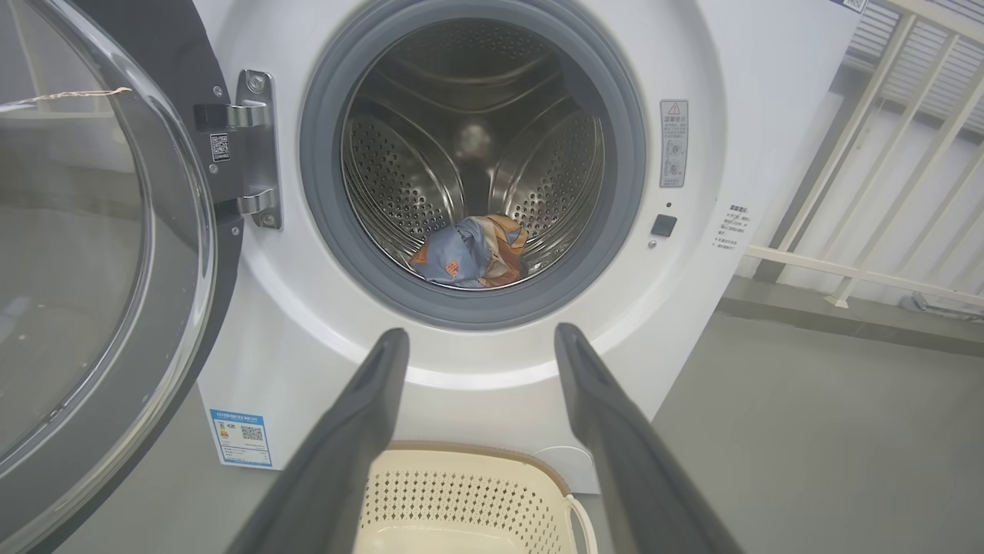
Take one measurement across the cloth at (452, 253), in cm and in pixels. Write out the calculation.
Physical span ≈ 15.7 cm
Endpoints: (413, 256), (523, 248)
Apparent span = √((523 - 413)² + (256 - 248)²) = 110 px
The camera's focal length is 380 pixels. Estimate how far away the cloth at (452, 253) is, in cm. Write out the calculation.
Distance from the camera = focal length · physical span / apparent span = 380 · 15.7 / 110 = 54.2 cm
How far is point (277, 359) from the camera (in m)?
0.432
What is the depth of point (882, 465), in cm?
82.4
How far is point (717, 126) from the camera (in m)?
0.343
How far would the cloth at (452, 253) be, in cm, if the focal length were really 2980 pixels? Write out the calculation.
Distance from the camera = focal length · physical span / apparent span = 2980 · 15.7 / 110 = 425.3 cm
